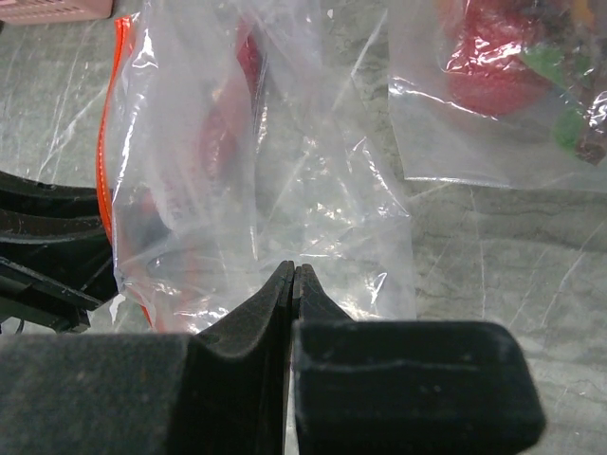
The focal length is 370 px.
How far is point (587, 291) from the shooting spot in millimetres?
151

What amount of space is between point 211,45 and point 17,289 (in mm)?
189

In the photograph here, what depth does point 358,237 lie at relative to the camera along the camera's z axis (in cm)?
20.3

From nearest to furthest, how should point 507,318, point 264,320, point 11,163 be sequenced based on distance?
point 264,320, point 507,318, point 11,163

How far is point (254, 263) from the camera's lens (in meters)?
0.239

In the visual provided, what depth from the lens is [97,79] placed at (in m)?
0.341

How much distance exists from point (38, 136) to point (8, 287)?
10.68 inches

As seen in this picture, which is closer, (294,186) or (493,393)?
(493,393)

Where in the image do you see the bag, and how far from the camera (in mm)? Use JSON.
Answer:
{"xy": [237, 171], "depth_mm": 243}

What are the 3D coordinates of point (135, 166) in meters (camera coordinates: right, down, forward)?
(-0.106, -0.035, 0.223)

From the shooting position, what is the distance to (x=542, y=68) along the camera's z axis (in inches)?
4.14

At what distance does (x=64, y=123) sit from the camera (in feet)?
1.206

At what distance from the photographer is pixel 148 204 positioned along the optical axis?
0.228 meters

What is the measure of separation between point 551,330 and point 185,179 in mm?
213

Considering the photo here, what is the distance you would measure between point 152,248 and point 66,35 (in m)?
0.288

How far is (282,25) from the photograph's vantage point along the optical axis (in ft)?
0.767

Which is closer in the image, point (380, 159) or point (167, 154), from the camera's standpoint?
point (380, 159)

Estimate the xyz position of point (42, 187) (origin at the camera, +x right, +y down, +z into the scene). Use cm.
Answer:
(-16.0, -2.2, 22.0)
